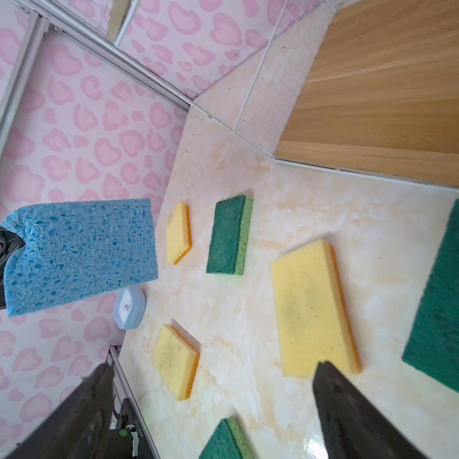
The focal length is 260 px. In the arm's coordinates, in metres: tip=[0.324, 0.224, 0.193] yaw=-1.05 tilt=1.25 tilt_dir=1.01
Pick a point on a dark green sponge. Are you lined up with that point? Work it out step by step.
Dark green sponge: at (220, 442)
Going straight down, the gripper lands at: (415, 381)
Gap right in the image ≈ -0.212 m
Gap up in the image ≈ -0.054 m
Image right, in the arm's axes = (cos(yaw), sin(yaw)) = (cos(-1.05), sin(-1.05)) = (0.498, -0.867)
Image up, in the arm's axes = (-sin(yaw), cos(yaw)) = (0.867, 0.498)
Move = gap right × image right + gap up × image up = -0.212 × (0.498, -0.867) + (-0.054) × (0.867, 0.498) = (-0.152, 0.157) m
Goal = tip + move = (0.324, 0.224) + (-0.152, 0.157) = (0.172, 0.381) m
Length of the move = √((-0.152)² + 0.157²) = 0.219 m
Lined up (within 0.02 m)? 0.219 ≥ 0.02, so no
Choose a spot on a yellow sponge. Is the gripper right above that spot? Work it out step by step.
Yellow sponge: at (315, 335)
Going straight down, the gripper lands at: (415, 381)
Gap right in the image ≈ -0.062 m
Gap up in the image ≈ 0.036 m
Image right, in the arm's axes = (cos(yaw), sin(yaw)) = (cos(-1.05), sin(-1.05)) = (0.498, -0.867)
Image up, in the arm's axes = (-sin(yaw), cos(yaw)) = (0.867, 0.498)
Move = gap right × image right + gap up × image up = -0.062 × (0.498, -0.867) + 0.036 × (0.867, 0.498) = (0.000, 0.072) m
Goal = tip + move = (0.324, 0.224) + (0.000, 0.072) = (0.324, 0.296) m
Length of the move = √(0.000² + 0.072²) = 0.072 m
Lined up (within 0.02 m)? 0.072 ≥ 0.02, so no
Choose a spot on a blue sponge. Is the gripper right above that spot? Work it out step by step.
Blue sponge: at (88, 252)
Going straight down, the gripper lands at: (415, 381)
Gap right in the image ≈ -0.132 m
Gap up in the image ≈ 0.091 m
Image right, in the arm's axes = (cos(yaw), sin(yaw)) = (cos(-1.05), sin(-1.05)) = (0.498, -0.867)
Image up, in the arm's axes = (-sin(yaw), cos(yaw)) = (0.867, 0.498)
Move = gap right × image right + gap up × image up = -0.132 × (0.498, -0.867) + 0.091 × (0.867, 0.498) = (0.013, 0.160) m
Goal = tip + move = (0.324, 0.224) + (0.013, 0.160) = (0.337, 0.384) m
Length of the move = √(0.013² + 0.160²) = 0.161 m
Lined up (within 0.02 m)? 0.161 ≥ 0.02, so no
